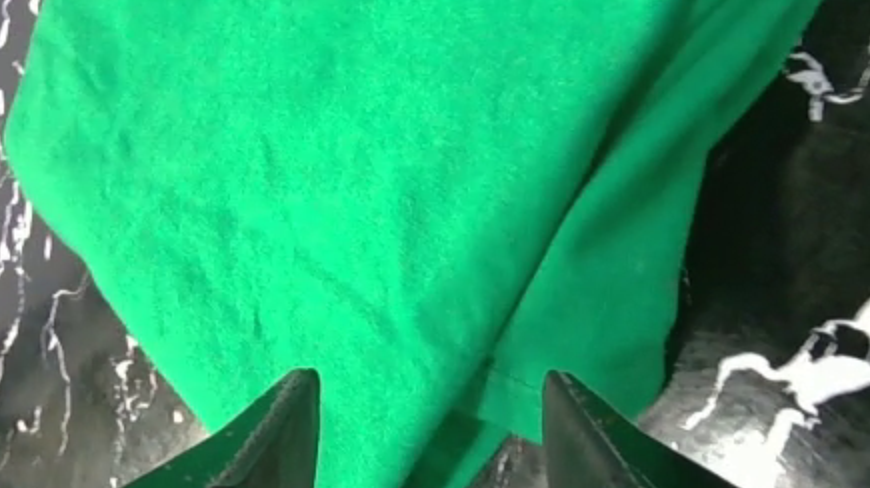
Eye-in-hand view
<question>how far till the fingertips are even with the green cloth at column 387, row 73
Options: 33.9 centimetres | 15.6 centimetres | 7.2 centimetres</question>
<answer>7.2 centimetres</answer>
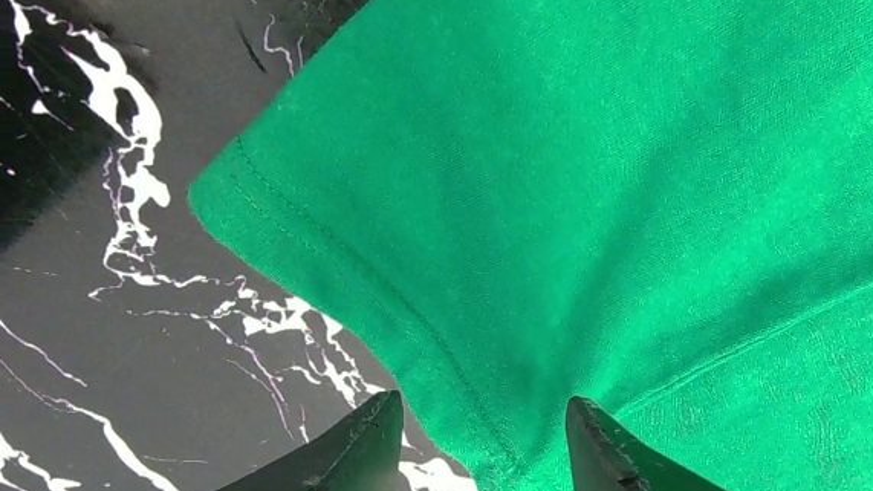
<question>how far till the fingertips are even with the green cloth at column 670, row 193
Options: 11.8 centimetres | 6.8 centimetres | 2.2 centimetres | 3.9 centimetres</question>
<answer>3.9 centimetres</answer>
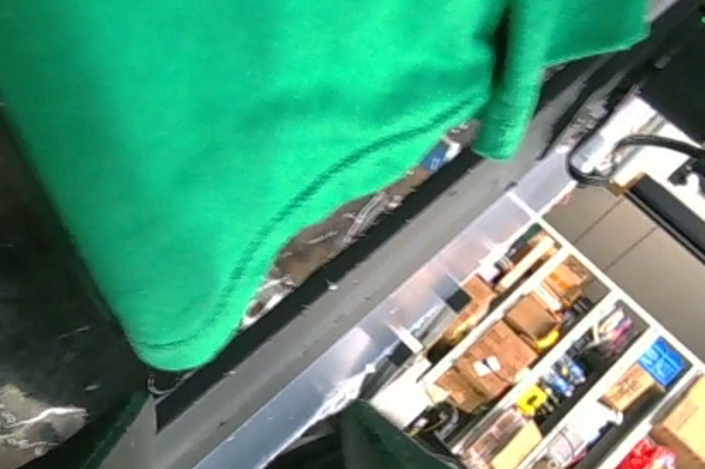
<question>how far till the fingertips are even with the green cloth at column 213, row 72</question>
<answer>0.9 centimetres.</answer>
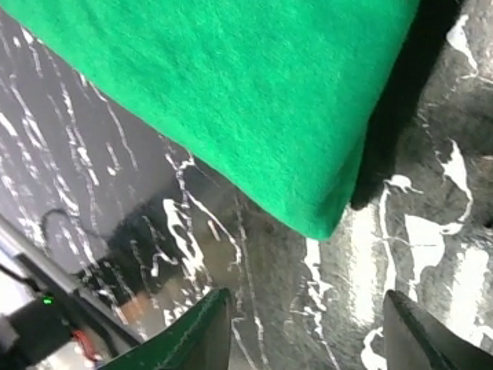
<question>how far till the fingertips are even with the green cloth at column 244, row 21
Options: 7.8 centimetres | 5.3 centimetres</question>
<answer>5.3 centimetres</answer>
